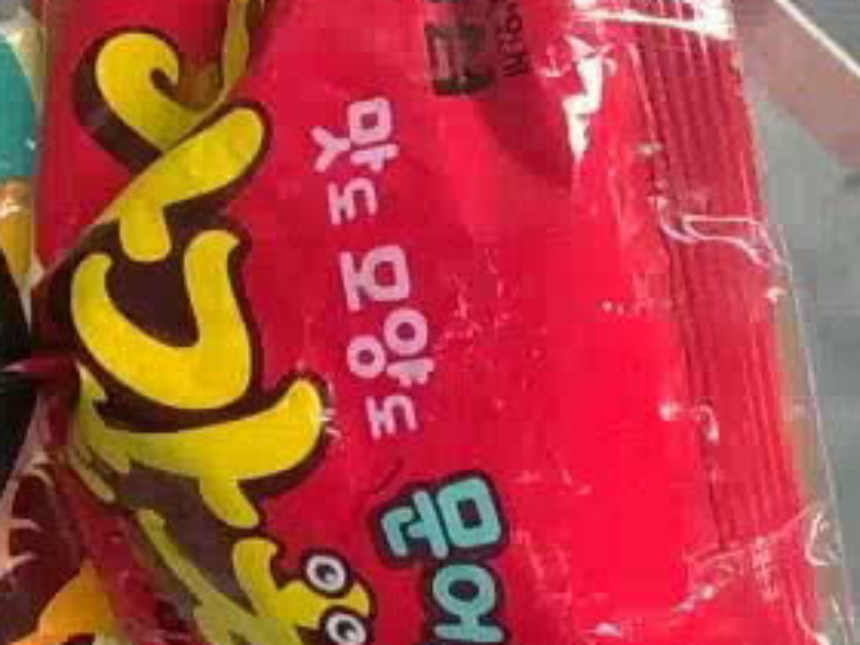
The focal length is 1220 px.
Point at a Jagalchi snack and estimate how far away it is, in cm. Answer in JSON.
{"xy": [434, 440], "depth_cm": 14.4}
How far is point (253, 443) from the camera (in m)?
0.158
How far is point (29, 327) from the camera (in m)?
0.174
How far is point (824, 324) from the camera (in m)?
3.798
